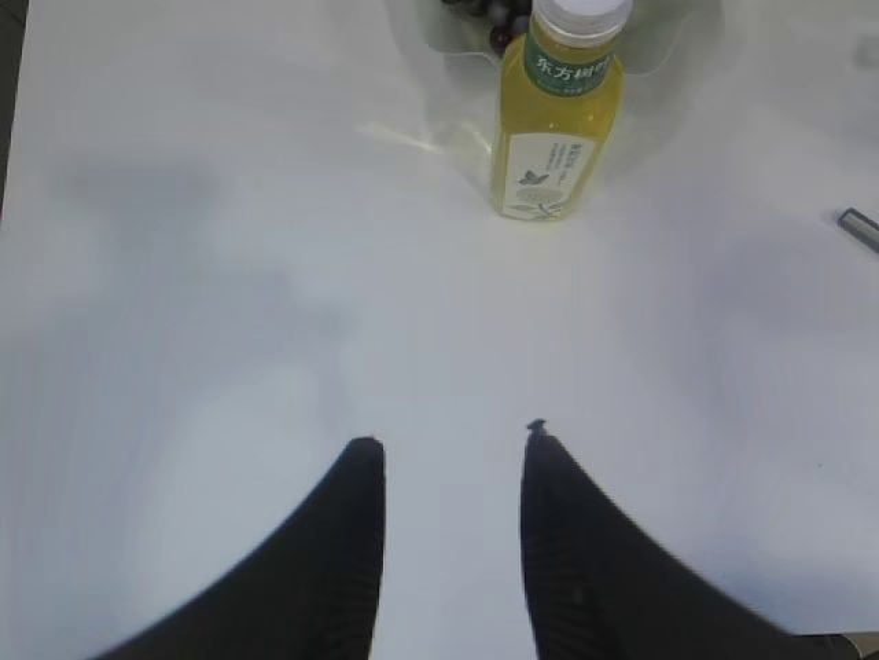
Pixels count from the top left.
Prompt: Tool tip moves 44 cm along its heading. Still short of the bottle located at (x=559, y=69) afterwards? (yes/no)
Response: no

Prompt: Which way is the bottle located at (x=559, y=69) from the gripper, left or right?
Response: right

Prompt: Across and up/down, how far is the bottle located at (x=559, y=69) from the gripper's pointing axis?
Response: 5.0 cm to the right / 6.3 cm up

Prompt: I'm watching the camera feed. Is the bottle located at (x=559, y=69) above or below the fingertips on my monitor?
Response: above

